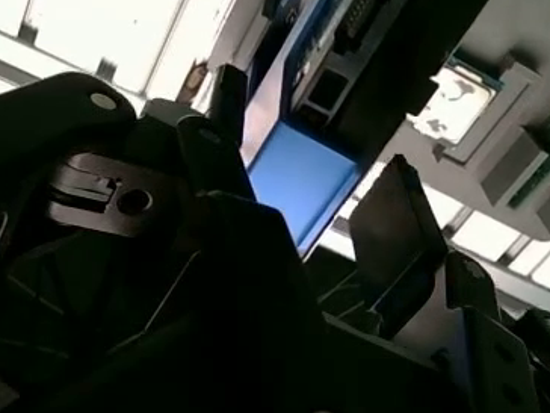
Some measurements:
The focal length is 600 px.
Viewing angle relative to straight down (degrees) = 32
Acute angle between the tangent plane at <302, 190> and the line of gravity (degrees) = 89
